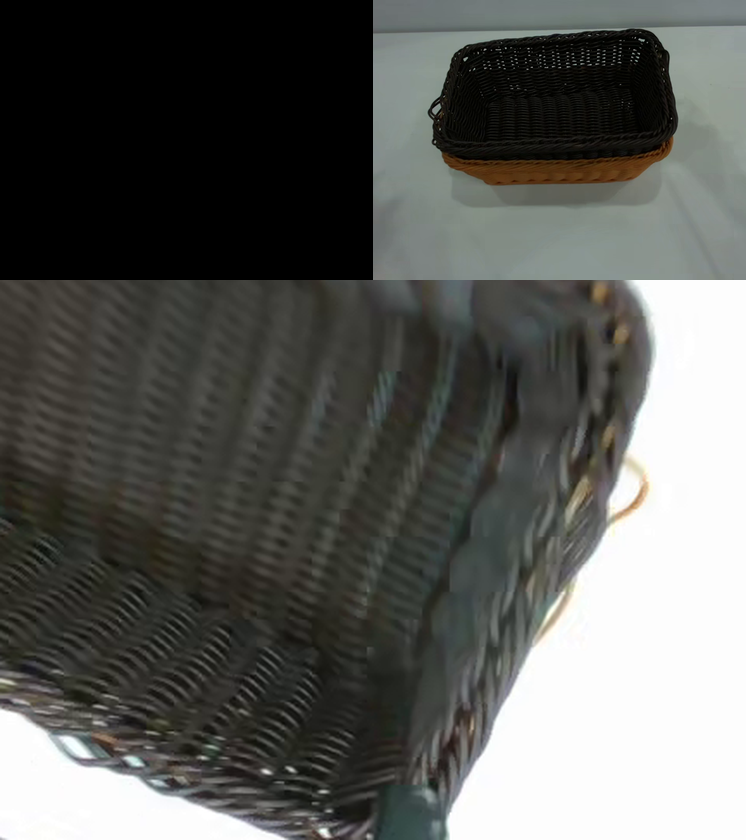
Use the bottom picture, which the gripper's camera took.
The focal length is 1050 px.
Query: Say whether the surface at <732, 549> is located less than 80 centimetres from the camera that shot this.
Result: Yes.
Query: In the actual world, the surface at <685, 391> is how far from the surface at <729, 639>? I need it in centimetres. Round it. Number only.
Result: 10
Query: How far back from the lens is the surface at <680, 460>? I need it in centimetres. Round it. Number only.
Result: 44
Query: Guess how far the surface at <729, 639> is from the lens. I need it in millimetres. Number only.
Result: 448
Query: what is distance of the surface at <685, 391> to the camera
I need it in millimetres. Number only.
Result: 429
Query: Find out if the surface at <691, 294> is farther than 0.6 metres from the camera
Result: No.
